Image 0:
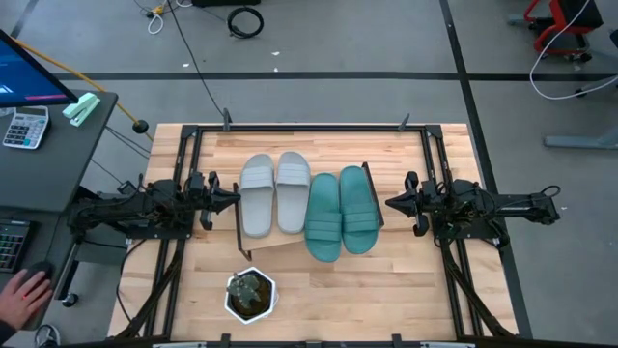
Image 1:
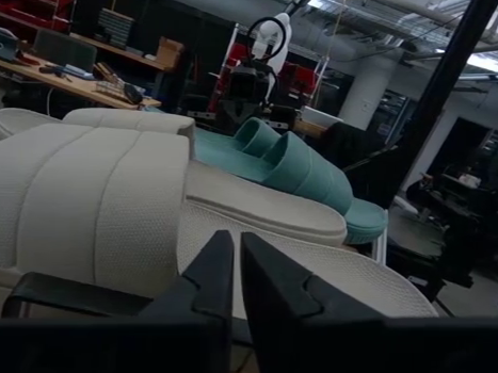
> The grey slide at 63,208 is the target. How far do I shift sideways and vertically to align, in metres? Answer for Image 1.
left by 0.055, then up by 0.012
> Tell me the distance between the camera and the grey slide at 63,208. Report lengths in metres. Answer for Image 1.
0.109
